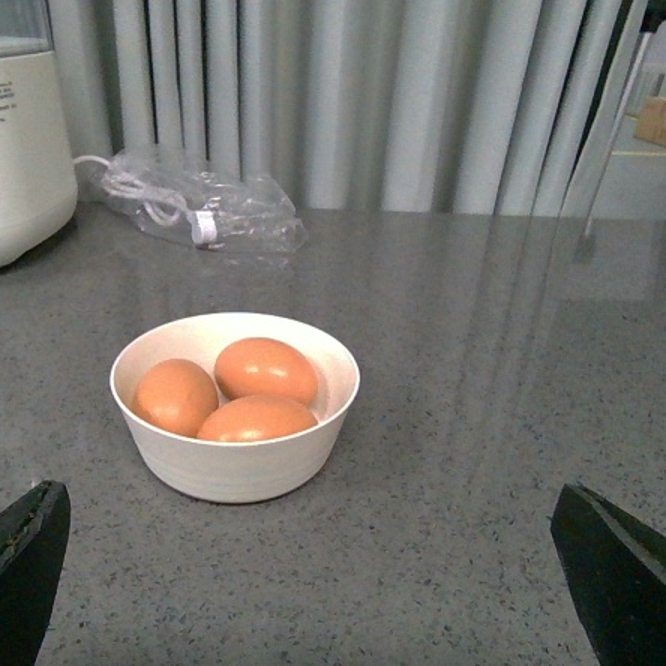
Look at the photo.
I need to move sideways to line up with the top egg seen at (257, 366), and the move is 7mm left.
Depth-wise, along the approach, the top egg seen at (257, 366) lies in front of the fingers by 188mm.
Horizontally, the white bowl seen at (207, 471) is offset from the gripper to the left.
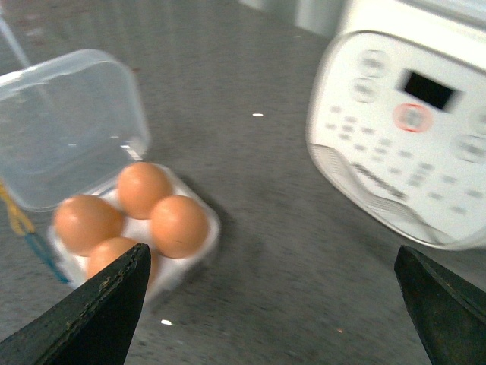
I need to move sideways to line up with the top egg seen at (144, 184), and the move is 83mm left.
Depth-wise, along the approach, the white kitchen machine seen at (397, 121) lies in front of the fingers by 112mm.
Horizontally, the white kitchen machine is offset from the gripper to the right.
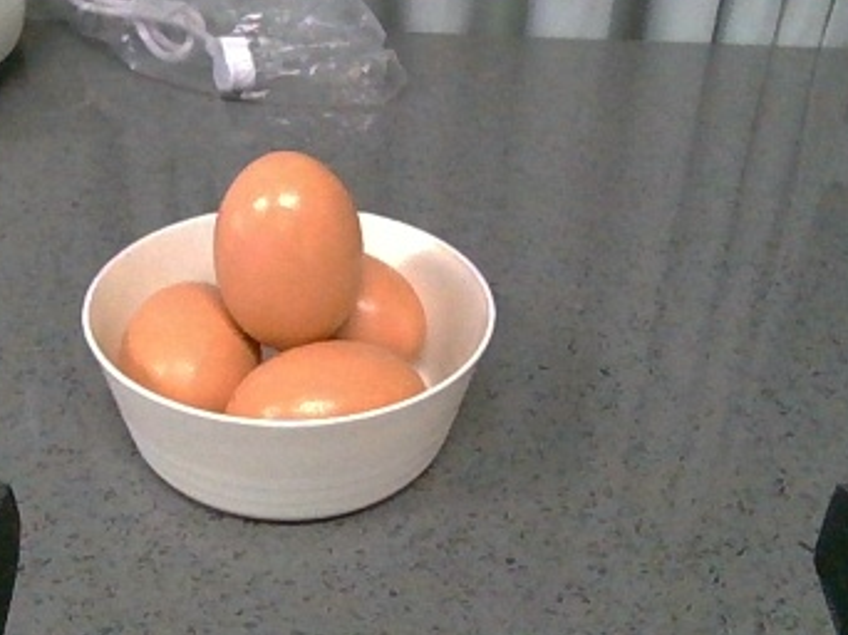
I need to move sideways to line up with the top egg, and the move is 17mm left.
Depth-wise, along the approach, the top egg lies in front of the fingers by 162mm.
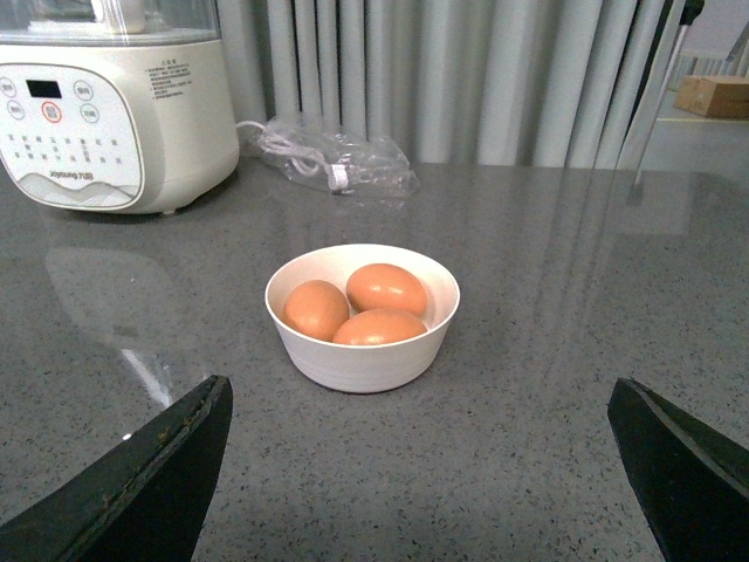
I need to move sideways to line up with the white bowl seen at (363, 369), and the move is 15mm left.
Depth-wise, along the approach, the white kitchen machine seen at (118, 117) lies in front of the fingers by 354mm.
